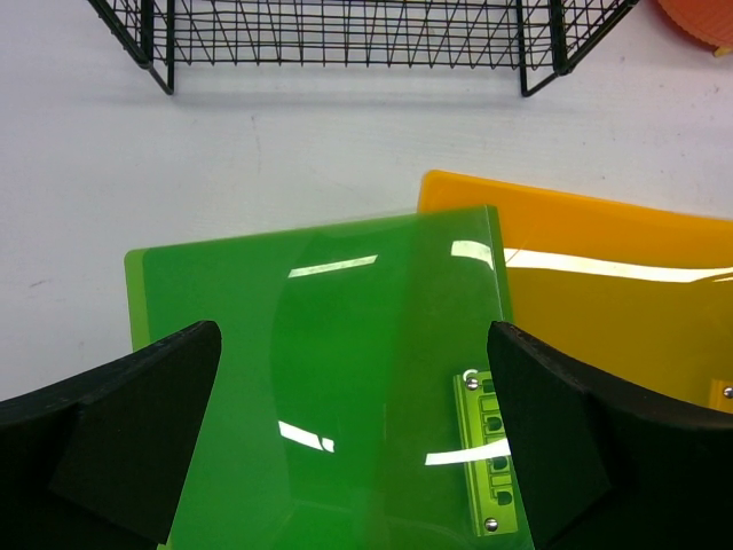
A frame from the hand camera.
Operator: If the gripper had to move its fingertip point to the green folder, what x, y, z displacement in centimeters along the camera axes (x right, y down, z forward) would that be?
Robot: (-1.0, 5.3, 13.4)
Operator: Write the position of the folders relative to the camera as x, y, z, in centimeters, using the axes x right, y down, z forward.
Robot: (-2.4, 3.3, 28.6)
